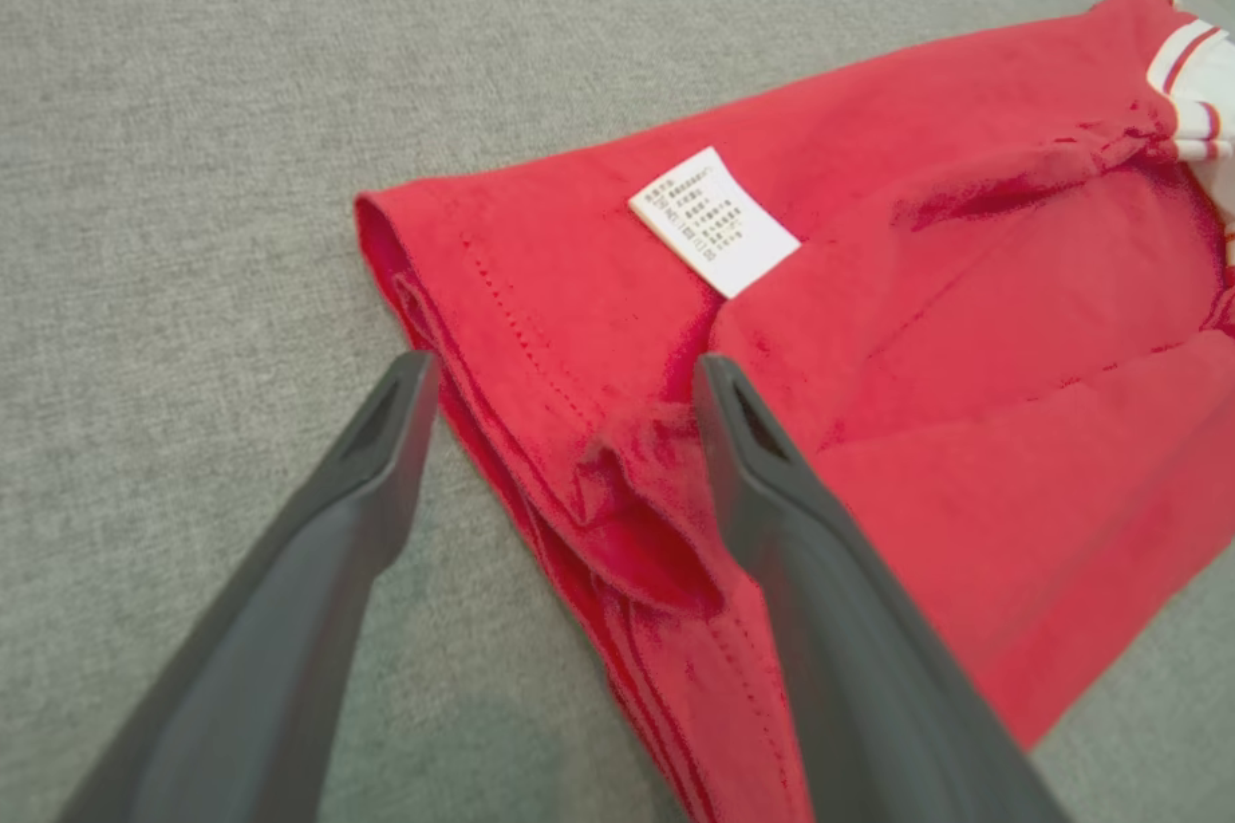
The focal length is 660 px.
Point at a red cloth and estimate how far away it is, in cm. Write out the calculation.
Position in the image: (961, 280)
Endpoints: (814, 77), (1082, 691)
Span in pixels = sqrt((1082 - 814)^2 + (691 - 77)^2) = 670 px
Actual span ≈ 17.6 cm
Distance from the camera = focal length * actual span / span in pixels = 660 * 17.6 / 670 = 17.3 cm
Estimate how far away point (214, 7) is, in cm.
16.4
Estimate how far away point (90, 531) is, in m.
0.10
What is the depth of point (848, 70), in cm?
21.2
